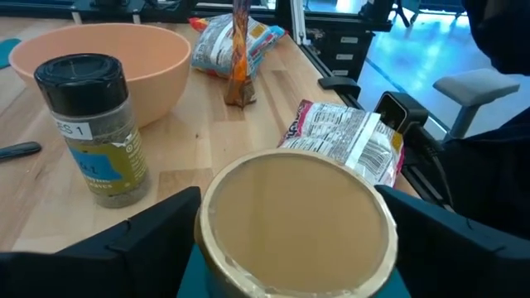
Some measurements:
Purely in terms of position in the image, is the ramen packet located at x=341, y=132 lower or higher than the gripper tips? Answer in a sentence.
In the image, the ramen packet located at x=341, y=132 appears higher than the gripper tips.
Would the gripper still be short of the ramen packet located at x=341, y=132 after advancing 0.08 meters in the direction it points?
yep
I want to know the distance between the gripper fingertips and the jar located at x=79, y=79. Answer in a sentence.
The jar located at x=79, y=79 is located 13.1 centimeters from the end effector's fingertips.
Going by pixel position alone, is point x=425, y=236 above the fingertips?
Nope.
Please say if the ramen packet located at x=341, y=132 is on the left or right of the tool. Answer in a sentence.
To grasp the ramen packet located at x=341, y=132, the jaws have to slide right.
